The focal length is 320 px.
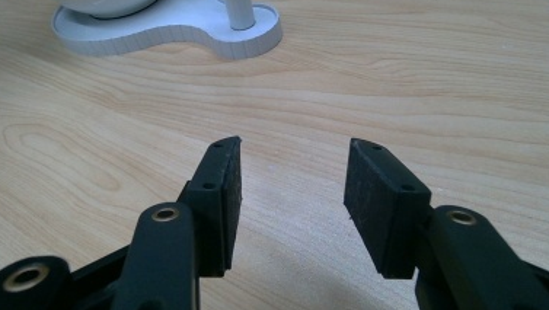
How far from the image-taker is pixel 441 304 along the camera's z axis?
64 millimetres

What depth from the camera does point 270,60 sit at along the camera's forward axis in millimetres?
235

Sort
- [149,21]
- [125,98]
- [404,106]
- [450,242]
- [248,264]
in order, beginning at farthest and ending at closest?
[149,21]
[125,98]
[404,106]
[248,264]
[450,242]

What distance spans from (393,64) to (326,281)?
151mm

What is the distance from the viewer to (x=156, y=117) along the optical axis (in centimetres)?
21.0

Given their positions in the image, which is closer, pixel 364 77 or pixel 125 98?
pixel 364 77

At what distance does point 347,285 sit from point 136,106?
18.0 centimetres

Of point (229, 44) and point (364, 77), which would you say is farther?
point (229, 44)

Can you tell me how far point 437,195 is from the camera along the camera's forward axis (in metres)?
0.148

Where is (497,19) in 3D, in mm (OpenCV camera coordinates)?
(162, -99, 231)

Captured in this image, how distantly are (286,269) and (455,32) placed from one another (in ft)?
0.679

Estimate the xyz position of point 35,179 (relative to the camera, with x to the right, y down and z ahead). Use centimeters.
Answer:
(-14.5, 1.5, 18.9)

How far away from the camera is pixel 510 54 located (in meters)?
0.205

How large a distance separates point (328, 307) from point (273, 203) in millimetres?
54

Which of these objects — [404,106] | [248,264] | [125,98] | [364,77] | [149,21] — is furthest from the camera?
[149,21]

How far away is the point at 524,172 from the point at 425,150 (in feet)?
0.143

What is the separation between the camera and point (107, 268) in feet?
0.214

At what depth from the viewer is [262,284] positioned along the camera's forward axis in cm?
13.3

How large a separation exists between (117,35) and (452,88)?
0.849 ft

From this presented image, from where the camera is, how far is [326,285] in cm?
12.9

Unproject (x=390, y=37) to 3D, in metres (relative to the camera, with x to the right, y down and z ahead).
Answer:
(0.086, -0.087, 0.234)

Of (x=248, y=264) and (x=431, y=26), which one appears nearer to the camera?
(x=248, y=264)

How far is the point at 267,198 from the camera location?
0.159 metres
